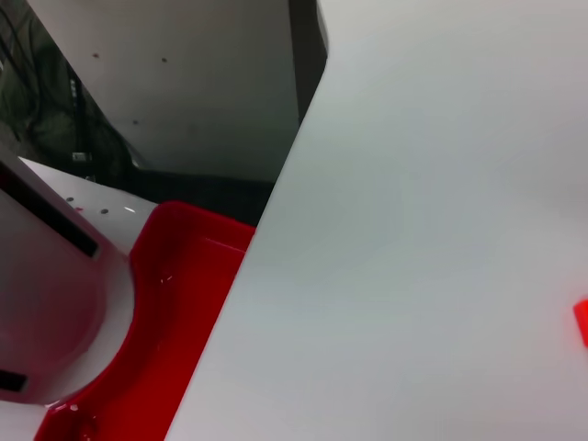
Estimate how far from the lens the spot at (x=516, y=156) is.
It's about 23 centimetres away.
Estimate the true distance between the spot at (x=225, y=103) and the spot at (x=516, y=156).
It's about 64 centimetres.
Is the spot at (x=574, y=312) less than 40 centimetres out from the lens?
Yes
